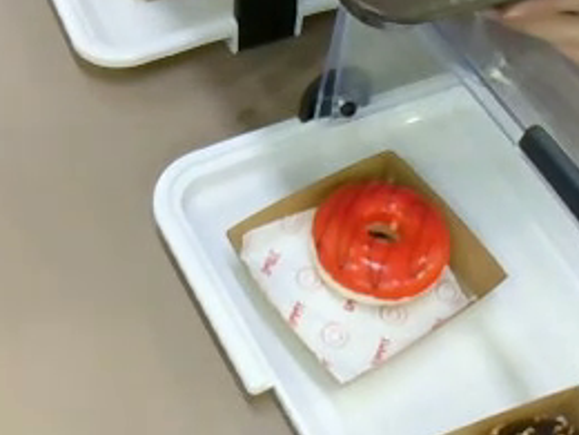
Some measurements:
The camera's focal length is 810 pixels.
Would the red donut need to be nudged right or left to be horizontally centred in the image?
Left.
Is the red donut too wide to fit in a gripper that opens to 20 cm?
No.
